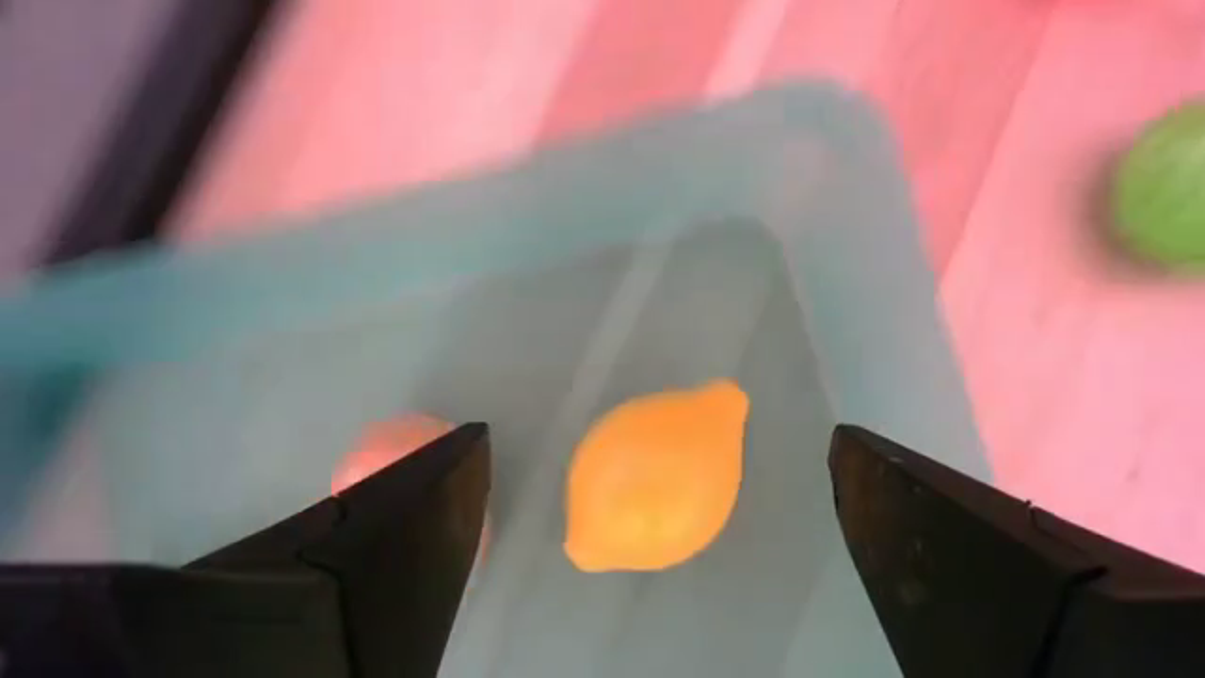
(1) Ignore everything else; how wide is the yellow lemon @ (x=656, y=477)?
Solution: 44 mm.
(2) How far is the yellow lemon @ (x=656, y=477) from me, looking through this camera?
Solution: 146 mm.
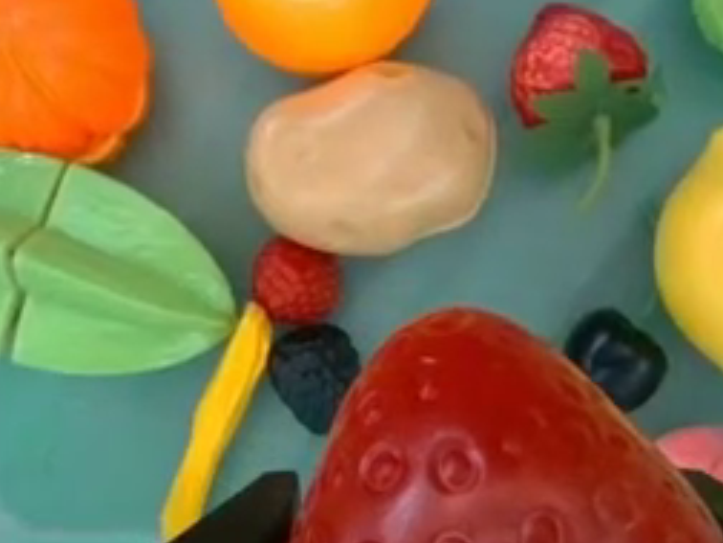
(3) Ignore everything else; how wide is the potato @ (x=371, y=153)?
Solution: 41 mm.
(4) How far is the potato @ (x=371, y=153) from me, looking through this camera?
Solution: 205 mm.
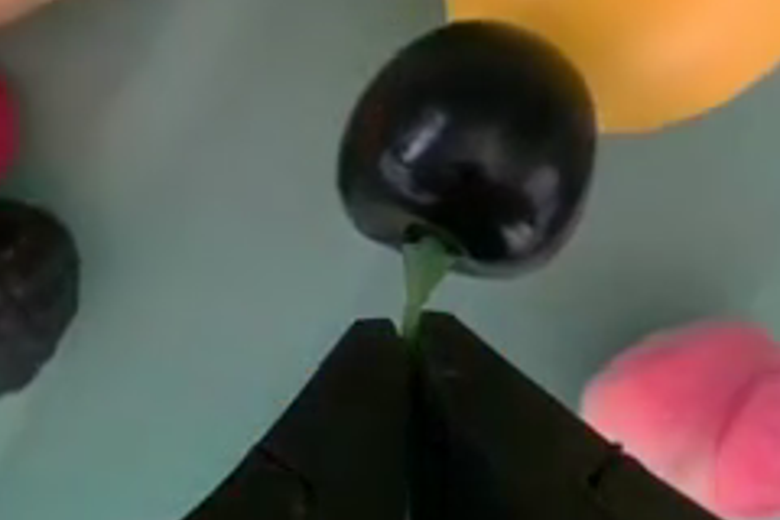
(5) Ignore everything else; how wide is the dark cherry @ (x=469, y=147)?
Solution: 23 mm.
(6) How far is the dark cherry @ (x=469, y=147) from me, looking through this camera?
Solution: 94 mm.
